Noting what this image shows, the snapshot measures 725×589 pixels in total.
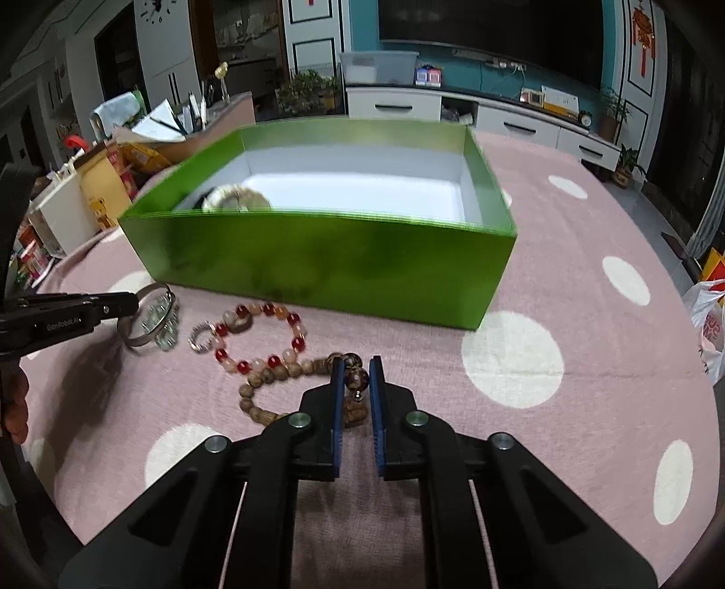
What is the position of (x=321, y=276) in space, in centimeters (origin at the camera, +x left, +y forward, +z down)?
(2.1, 15.3, -1.0)

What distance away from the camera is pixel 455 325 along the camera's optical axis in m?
0.16

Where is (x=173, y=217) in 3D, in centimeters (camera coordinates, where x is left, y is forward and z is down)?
(11.5, 14.1, -4.8)

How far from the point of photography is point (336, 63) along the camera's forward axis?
1.48 meters

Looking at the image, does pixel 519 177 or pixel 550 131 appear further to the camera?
pixel 550 131

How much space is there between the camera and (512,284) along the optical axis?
0.611 feet

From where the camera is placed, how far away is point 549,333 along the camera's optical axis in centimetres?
15.6

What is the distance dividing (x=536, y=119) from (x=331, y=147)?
178.1cm

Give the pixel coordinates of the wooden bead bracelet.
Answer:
(272, 374)

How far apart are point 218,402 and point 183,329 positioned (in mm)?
69

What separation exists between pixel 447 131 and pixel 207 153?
10.10 inches

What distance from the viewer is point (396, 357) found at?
154mm

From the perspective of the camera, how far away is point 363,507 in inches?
3.95

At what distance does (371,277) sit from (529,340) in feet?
0.36

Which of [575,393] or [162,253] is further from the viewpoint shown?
[162,253]

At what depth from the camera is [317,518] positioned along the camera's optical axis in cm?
9.6

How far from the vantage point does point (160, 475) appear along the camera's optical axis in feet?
0.34

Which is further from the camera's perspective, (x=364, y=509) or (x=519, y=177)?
(x=519, y=177)

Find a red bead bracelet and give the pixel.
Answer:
(254, 338)
